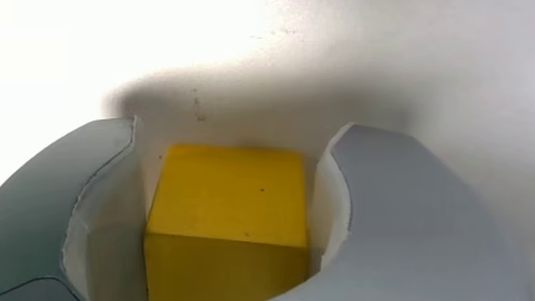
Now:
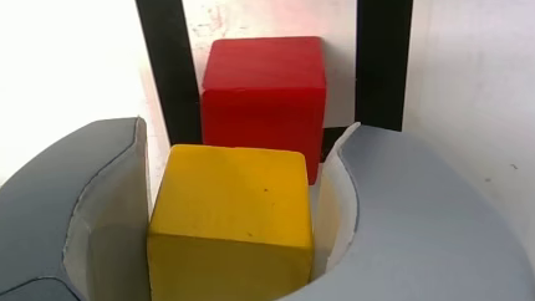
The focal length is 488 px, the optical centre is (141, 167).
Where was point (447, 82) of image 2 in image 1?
out of view
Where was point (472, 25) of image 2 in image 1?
out of view
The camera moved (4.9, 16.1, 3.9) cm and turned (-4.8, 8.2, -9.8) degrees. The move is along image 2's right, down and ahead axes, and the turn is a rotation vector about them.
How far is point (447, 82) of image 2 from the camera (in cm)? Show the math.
Same point in image 1: out of view, so can't triangulate
Estimated depth ≈ 18.1 cm
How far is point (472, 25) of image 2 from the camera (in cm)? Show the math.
Same point in image 1: out of view, so can't triangulate
Estimated depth ≈ 16.7 cm
